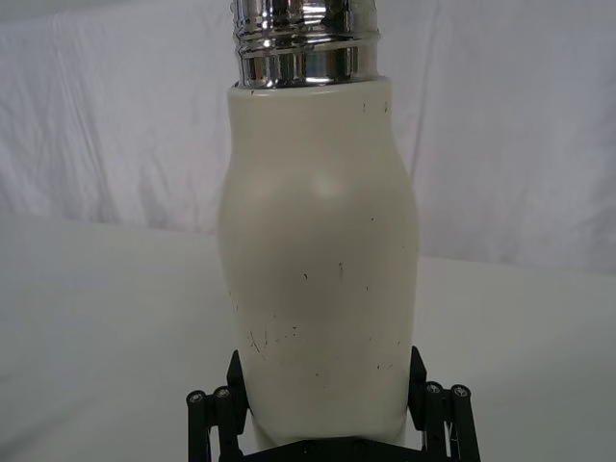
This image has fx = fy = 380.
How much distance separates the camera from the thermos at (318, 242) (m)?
0.106 m
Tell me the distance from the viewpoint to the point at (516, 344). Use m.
0.297 m
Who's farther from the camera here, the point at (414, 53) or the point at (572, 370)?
The point at (414, 53)
